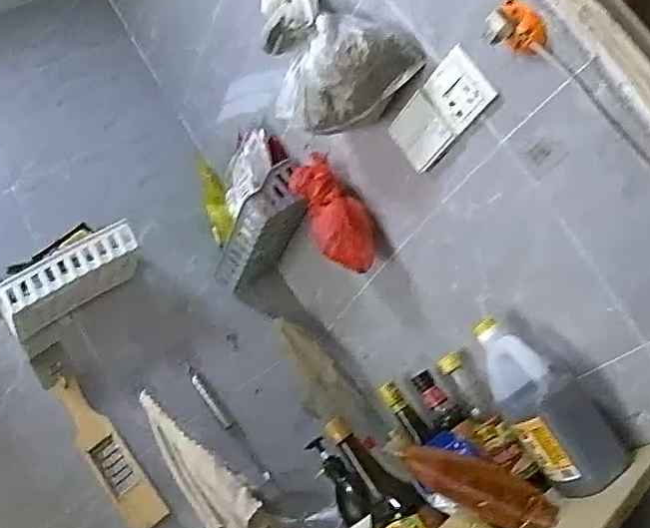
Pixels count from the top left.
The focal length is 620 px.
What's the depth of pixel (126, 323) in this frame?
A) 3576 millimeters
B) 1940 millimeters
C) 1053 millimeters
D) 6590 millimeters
C
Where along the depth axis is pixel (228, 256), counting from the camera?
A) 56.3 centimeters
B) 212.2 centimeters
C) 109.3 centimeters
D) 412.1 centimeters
C
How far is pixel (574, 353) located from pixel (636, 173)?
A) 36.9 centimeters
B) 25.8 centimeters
B
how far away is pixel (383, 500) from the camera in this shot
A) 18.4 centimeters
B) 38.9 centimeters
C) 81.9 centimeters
C
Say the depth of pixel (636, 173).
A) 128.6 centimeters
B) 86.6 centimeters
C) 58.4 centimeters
C
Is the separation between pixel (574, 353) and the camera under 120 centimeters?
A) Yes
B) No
A
